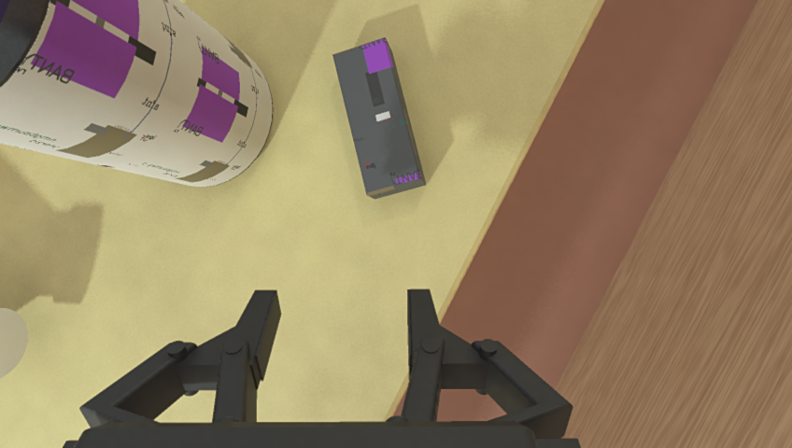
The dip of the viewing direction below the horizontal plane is 79°.
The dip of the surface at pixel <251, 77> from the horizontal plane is 90°.
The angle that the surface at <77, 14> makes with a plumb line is 0°.
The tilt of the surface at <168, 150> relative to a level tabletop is 90°.
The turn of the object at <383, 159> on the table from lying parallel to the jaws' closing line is 76°.
